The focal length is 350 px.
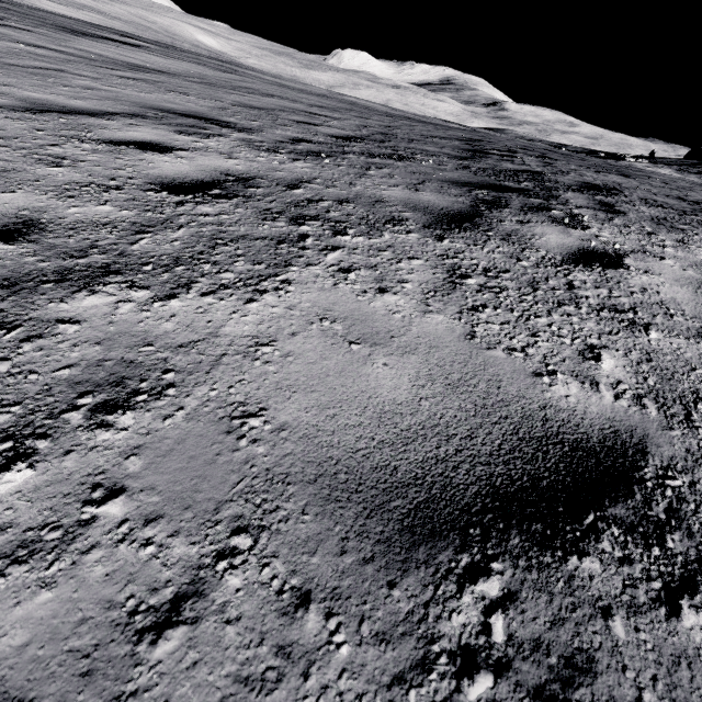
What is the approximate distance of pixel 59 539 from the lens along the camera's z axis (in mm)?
852

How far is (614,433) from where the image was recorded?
143 centimetres

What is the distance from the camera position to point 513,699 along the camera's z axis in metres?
0.77

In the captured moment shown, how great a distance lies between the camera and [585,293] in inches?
92.2

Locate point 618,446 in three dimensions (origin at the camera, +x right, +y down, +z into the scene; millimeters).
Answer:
(1054, 379, 1385)

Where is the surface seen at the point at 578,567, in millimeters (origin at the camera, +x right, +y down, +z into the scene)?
(659, 627, 1016)

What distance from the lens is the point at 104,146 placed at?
308cm

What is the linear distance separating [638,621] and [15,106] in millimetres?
5567

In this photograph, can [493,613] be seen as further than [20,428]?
No

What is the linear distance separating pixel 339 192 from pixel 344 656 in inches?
130

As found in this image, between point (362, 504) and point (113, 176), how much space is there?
3.01 meters

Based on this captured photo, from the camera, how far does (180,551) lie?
2.87 ft

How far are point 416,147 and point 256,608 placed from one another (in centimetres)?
736

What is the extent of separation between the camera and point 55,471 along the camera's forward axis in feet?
3.20

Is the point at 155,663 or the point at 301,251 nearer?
the point at 155,663

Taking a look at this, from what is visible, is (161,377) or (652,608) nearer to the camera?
(652,608)

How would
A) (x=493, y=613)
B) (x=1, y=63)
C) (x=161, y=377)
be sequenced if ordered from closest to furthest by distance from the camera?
(x=493, y=613)
(x=161, y=377)
(x=1, y=63)

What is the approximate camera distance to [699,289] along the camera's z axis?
2.70m

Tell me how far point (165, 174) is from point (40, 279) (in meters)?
1.70

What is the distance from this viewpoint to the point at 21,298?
1488 mm

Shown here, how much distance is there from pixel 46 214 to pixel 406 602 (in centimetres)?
267

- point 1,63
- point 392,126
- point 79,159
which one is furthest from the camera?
point 392,126

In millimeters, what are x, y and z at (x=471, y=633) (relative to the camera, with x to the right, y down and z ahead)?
(290, 681, 846)
